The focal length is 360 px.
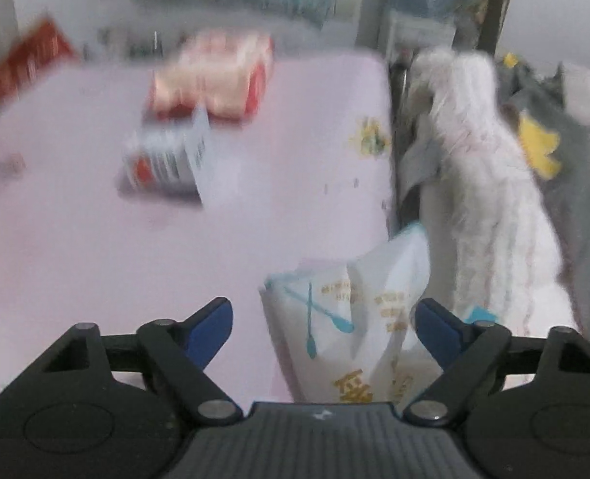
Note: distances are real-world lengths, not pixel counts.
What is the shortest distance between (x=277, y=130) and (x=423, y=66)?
14.4 cm

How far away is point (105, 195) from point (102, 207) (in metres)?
0.012

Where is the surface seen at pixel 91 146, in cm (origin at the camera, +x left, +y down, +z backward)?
(18.4, -8.1, -27.9)

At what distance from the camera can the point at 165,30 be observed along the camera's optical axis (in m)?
1.424

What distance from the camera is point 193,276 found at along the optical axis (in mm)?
197

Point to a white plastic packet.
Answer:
(351, 312)

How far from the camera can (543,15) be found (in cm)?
101.2

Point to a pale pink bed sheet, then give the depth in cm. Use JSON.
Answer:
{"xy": [76, 225], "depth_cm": 21.9}

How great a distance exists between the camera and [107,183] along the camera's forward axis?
0.247 metres

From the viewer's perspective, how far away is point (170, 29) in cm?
142.0

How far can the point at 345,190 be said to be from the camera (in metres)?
0.233

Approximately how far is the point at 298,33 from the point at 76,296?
153.7 cm

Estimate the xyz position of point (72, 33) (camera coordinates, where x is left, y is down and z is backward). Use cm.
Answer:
(109.5, -95.5, -126.6)

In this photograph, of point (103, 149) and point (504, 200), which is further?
point (103, 149)

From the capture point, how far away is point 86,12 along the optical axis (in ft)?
4.255

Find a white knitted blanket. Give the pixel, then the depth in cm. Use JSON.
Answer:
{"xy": [487, 196], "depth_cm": 15.8}

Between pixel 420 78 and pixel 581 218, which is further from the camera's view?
pixel 420 78

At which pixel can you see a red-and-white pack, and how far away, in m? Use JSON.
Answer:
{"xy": [212, 75], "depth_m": 0.275}

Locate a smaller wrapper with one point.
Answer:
(168,157)

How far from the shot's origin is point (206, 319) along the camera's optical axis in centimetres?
10.7

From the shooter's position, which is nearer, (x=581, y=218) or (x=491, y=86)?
(x=581, y=218)

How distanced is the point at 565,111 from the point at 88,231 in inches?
13.65
